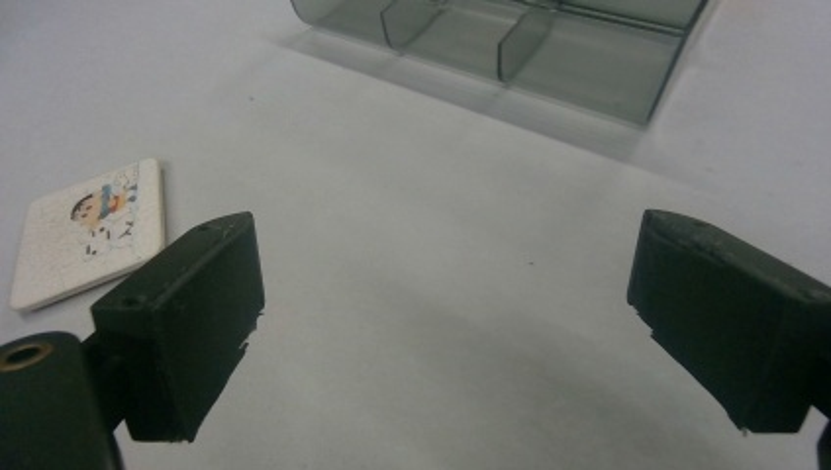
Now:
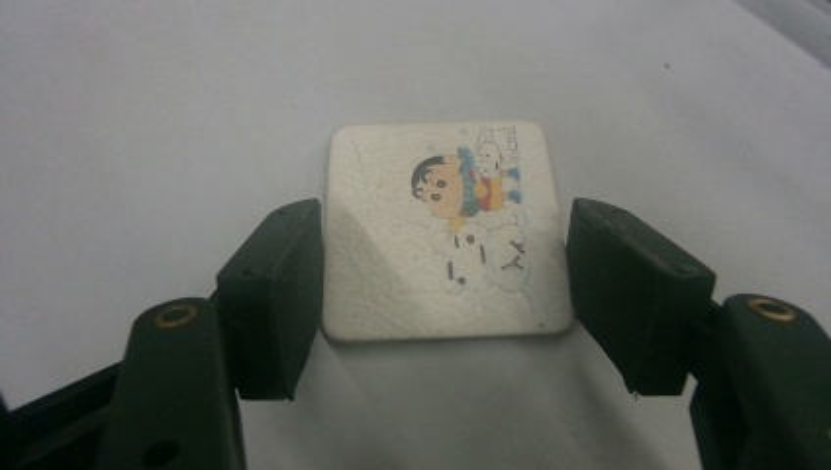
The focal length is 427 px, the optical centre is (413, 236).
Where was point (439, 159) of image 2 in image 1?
[90, 195]
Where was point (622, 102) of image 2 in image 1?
[216, 130]
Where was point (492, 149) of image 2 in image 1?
[123, 179]
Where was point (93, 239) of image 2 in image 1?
out of view
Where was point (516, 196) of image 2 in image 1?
[133, 198]
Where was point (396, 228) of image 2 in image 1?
[59, 239]
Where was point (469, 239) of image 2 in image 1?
[101, 230]
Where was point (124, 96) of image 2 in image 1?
out of view
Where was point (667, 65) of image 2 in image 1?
[247, 101]
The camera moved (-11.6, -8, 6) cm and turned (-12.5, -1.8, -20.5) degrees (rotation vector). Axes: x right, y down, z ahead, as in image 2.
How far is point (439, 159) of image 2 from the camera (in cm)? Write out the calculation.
Same point in image 1: (90, 195)
Lens distortion: small
Without the rotation = (90, 195) rotated by (12.5, 1.8, 20.5) degrees = (140, -16)
Parallax in x = 140 - 439 = -299 px
Pixels from centre = 140 - 413 = -273 px
Depth = (focal length * move right - pixels from centre * move ahead) / parallax = (427 * (-11.6) - (-273) * 6) / (-299) = (-4953.2 - (-1638)) / (-299) = -3315.2 / (-299) = 11.1 cm
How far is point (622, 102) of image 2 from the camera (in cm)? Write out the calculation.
Same point in image 1: (216, 130)
Lens distortion: small
Without the rotation = (216, 130) rotated by (12.5, 1.8, 20.5) degrees = (284, -41)
Parallax in x = 284 - 622 = -338 px
Pixels from centre = 284 - 413 = -129 px
Depth = (focal length * move right - pixels from centre * move ahead) / parallax = (427 * (-11.6) - (-129) * 6) / (-338) = (-4953.2 - (-774)) / (-338) = -4179.2 / (-338) = 12.4 cm
